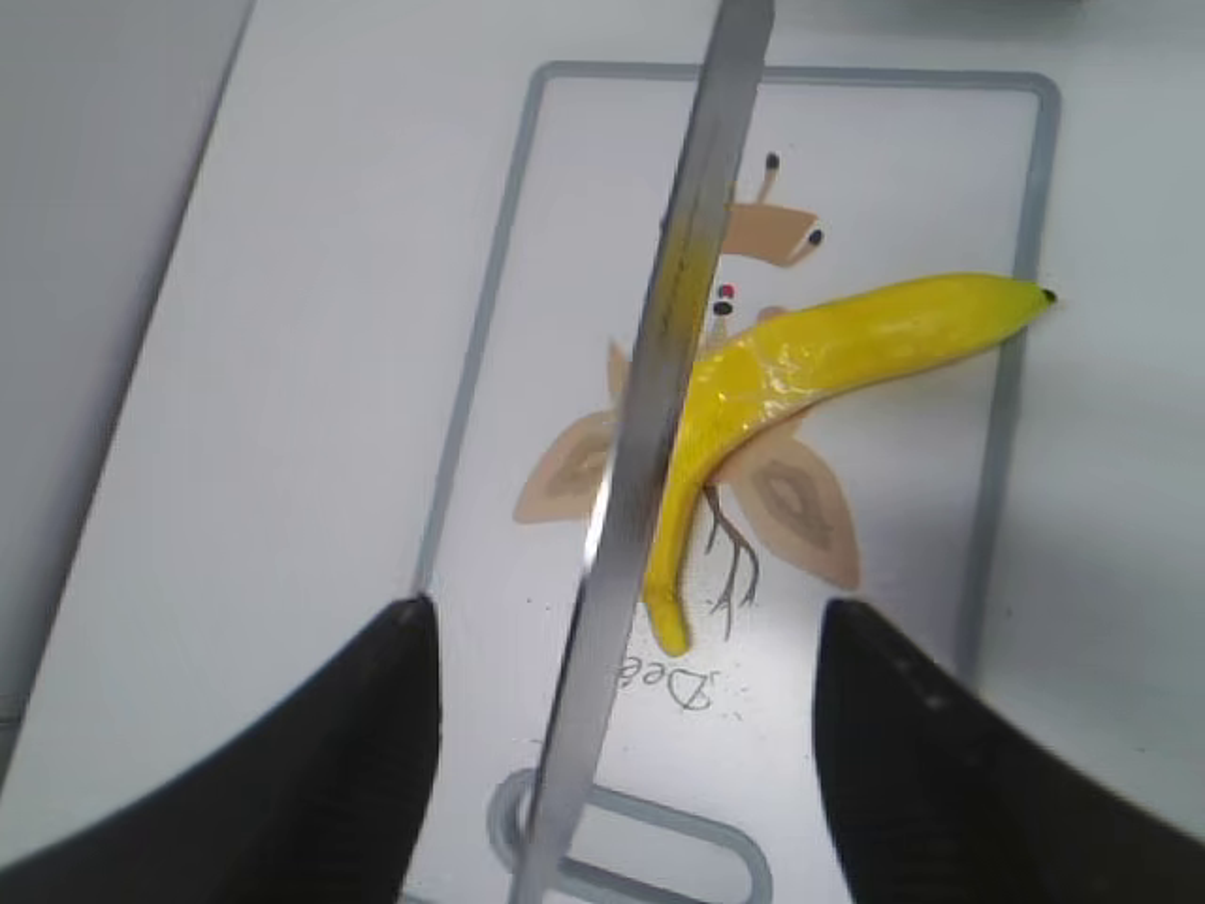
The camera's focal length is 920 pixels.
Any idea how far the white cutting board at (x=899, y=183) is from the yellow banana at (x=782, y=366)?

9.6 centimetres

